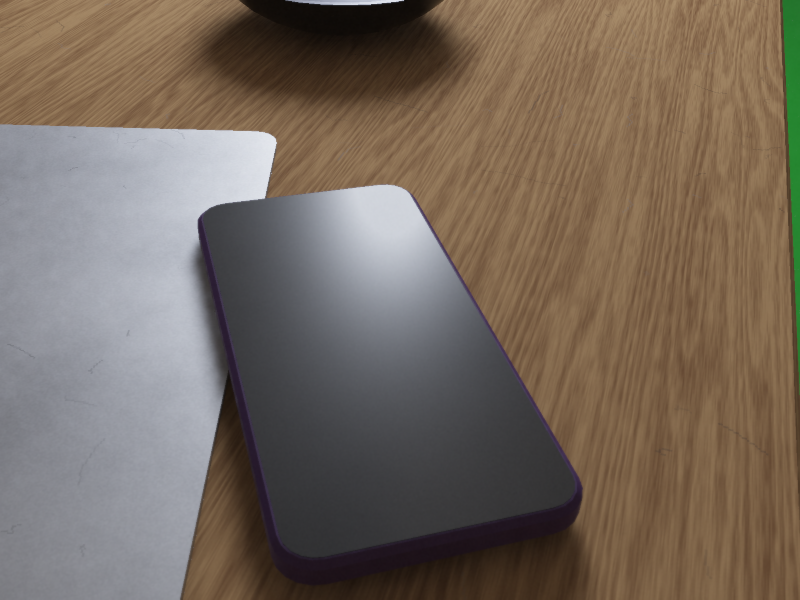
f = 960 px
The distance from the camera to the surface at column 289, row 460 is 22 cm.
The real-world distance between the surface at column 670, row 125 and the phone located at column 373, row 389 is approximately 21 cm.
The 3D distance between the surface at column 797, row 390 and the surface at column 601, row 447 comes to 6 cm.
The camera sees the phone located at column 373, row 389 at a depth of 24 cm.
